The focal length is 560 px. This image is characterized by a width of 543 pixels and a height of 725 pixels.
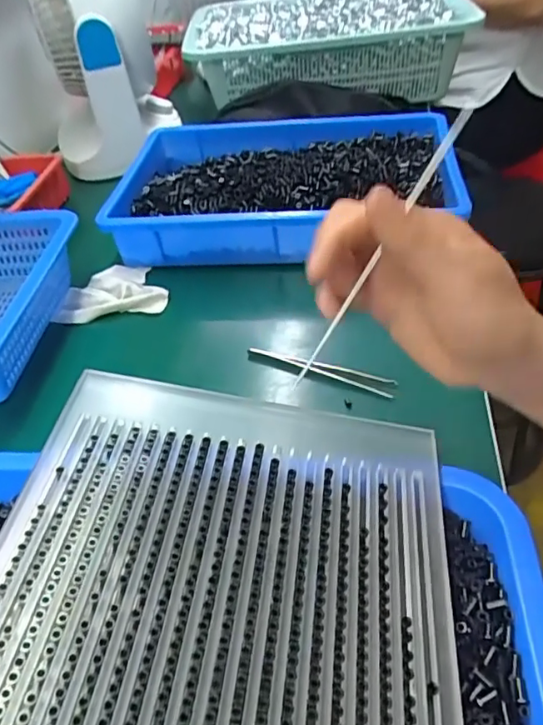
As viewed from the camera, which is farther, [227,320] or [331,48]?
[331,48]

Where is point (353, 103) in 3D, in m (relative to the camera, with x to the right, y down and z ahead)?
(0.108, -0.342, 0.734)

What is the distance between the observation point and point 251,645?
25.2 centimetres

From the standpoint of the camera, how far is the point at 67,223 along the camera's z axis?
1.831 ft

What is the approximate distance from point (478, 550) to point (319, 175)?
426 mm

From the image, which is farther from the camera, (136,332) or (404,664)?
(136,332)

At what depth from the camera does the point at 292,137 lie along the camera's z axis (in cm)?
70.7

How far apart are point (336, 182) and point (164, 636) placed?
482mm

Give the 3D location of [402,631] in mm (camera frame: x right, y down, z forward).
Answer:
(62, 128, 264)

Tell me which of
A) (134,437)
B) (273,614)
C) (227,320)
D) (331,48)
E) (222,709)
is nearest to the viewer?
(222,709)

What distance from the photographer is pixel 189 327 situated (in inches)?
21.10

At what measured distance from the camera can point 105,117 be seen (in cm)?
74.1

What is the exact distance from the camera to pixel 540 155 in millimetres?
1298

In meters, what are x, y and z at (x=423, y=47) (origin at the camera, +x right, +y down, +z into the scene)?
(0.222, -0.458, 0.809)

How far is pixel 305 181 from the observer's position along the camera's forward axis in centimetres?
60.2

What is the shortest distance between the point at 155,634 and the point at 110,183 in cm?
69.2

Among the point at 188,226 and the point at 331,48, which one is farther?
the point at 331,48

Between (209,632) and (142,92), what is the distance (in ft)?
2.71

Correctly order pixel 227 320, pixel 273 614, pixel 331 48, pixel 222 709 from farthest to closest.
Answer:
pixel 331 48 → pixel 227 320 → pixel 273 614 → pixel 222 709

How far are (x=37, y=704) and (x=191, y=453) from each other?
140 mm

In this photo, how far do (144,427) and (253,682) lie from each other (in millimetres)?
152

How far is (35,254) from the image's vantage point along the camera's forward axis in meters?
0.58

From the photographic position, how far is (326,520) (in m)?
0.30
